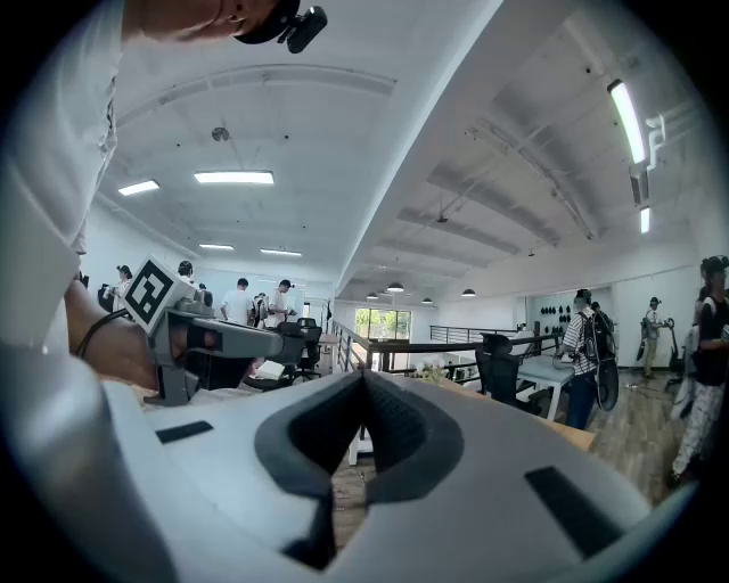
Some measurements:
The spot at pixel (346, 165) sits 8.0 ft from the camera.
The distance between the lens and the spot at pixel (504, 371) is 3.3 ft.
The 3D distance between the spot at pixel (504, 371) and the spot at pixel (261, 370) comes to 7.3 ft.
